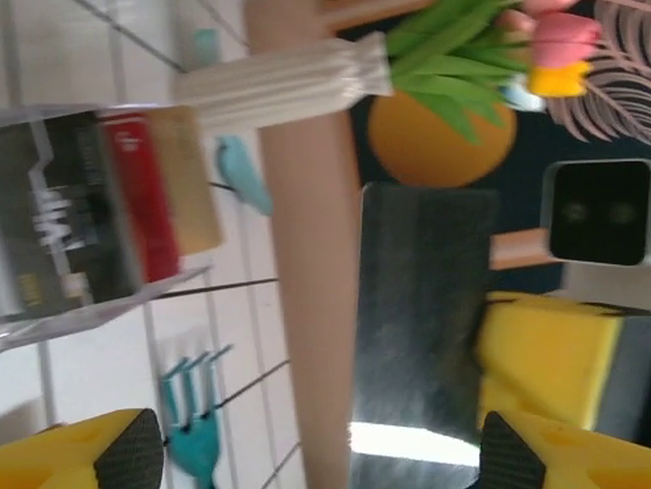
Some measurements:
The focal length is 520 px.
Prompt: Estimate the camera's range to the point at column 586, row 179.
A) 39 centimetres
B) 21 centimetres
Response: B) 21 centimetres

Prompt: How far into the scene is the black card seen at column 54, row 214, counting from the camera?
A) 6 centimetres
B) 12 centimetres
C) 49 centimetres
D) 24 centimetres
Response: D) 24 centimetres

Prompt: Is the point at column 380, row 292 nearer to the camera than the point at column 283, row 21, or the other way round?
A) the point at column 380, row 292
B) the point at column 283, row 21
Response: A) the point at column 380, row 292

Prompt: Can you tell how far the point at column 189, row 27 is from the camera?
A) 82 centimetres
B) 50 centimetres
Response: B) 50 centimetres

